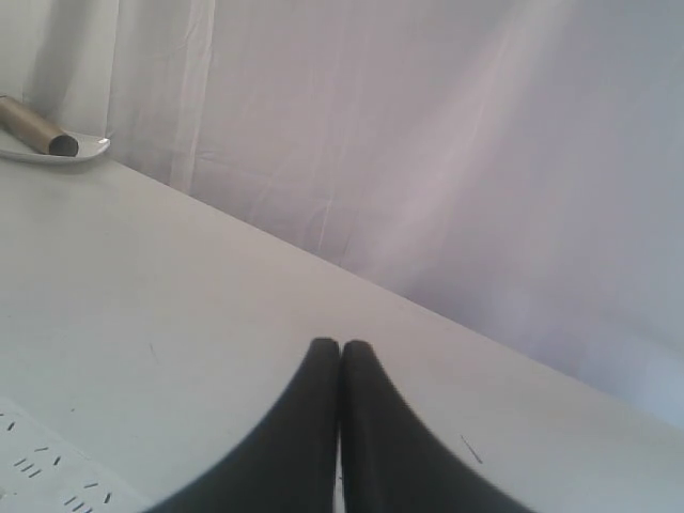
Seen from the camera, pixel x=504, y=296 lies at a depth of 697mm.
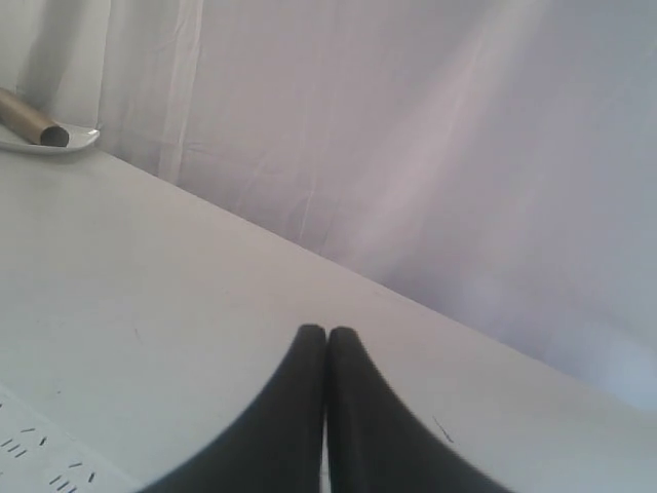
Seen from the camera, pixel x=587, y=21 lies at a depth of 572mm.
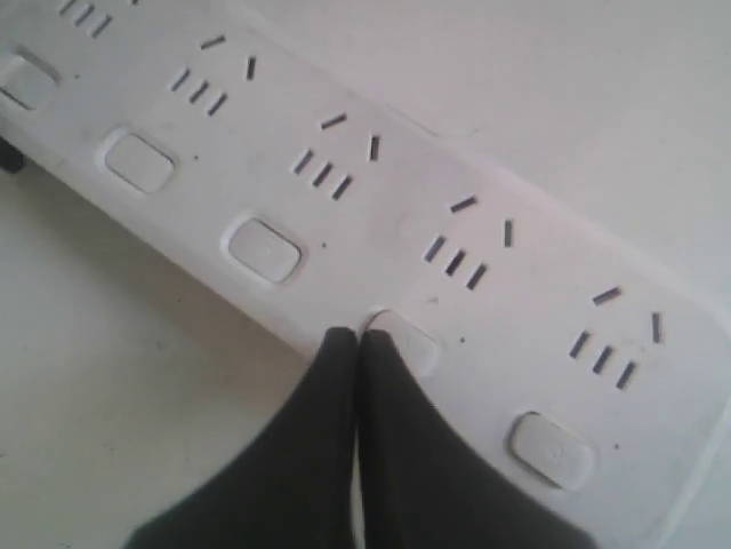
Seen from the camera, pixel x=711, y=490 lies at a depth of 149mm.
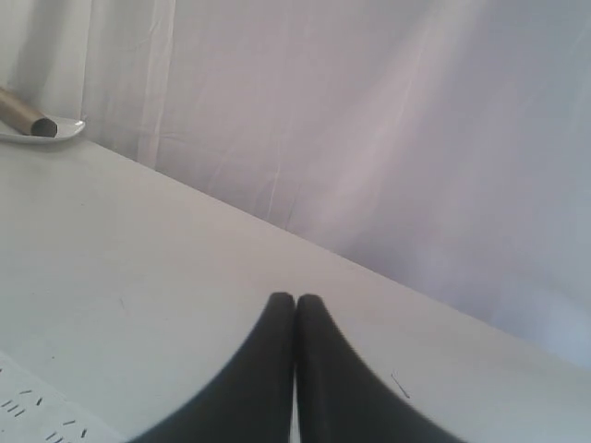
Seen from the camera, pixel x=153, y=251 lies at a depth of 606mm.
